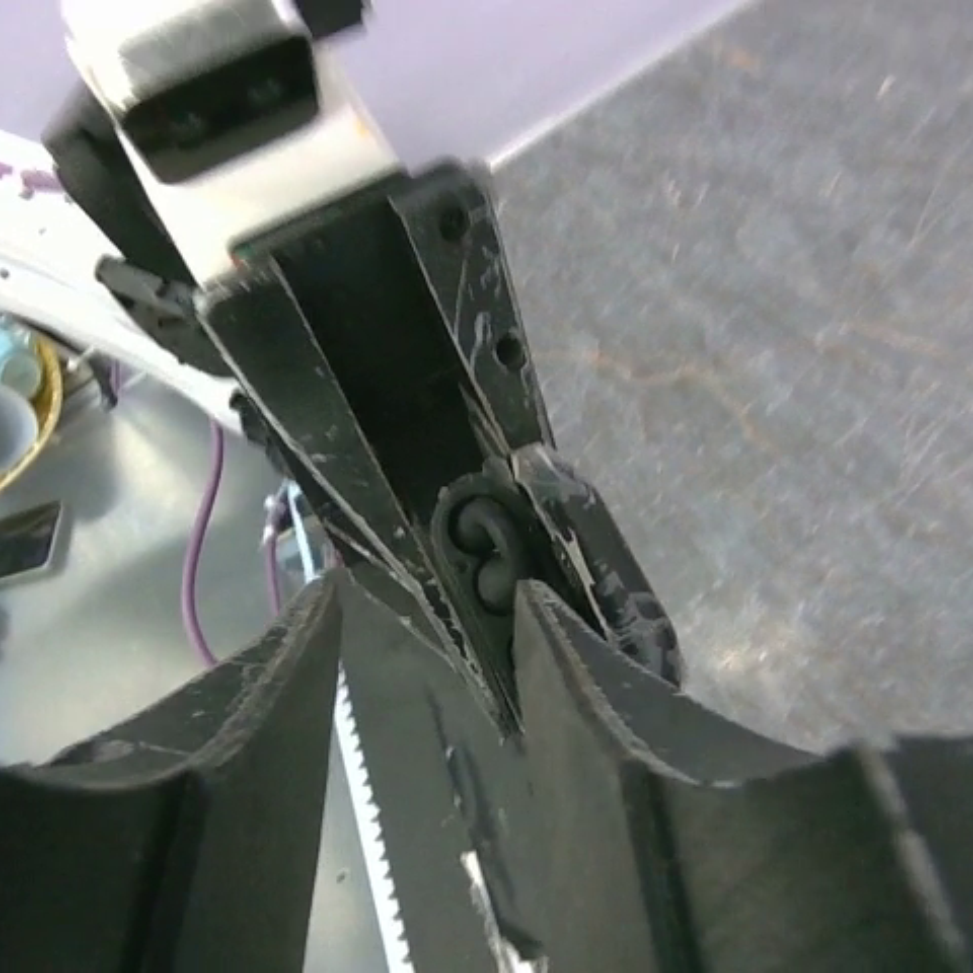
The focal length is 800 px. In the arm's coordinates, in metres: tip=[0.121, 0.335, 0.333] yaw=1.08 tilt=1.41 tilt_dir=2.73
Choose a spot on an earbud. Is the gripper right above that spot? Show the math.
Earbud: pixel (487, 544)
Where the gripper would land: (504, 657)
Offset right in the image ≈ 0.002 m
Offset up in the image ≈ 0.024 m
Image right, in the arm's axes = (cos(yaw), sin(yaw)) = (cos(1.08), sin(1.08)) = (0.471, 0.882)
Image up, in the arm's axes = (-sin(yaw), cos(yaw)) = (-0.882, 0.471)
Move = offset right × image right + offset up × image up = 0.002 × (0.471, 0.882) + 0.024 × (-0.882, 0.471) = (-0.020, 0.013) m
New position = tip + move = (0.121, 0.335) + (-0.020, 0.013) = (0.101, 0.348) m
Length of the move = √((-0.020)² + 0.013²) = 0.024 m
Lined up (within 0.02 m)? 0.024 ≥ 0.02, so no
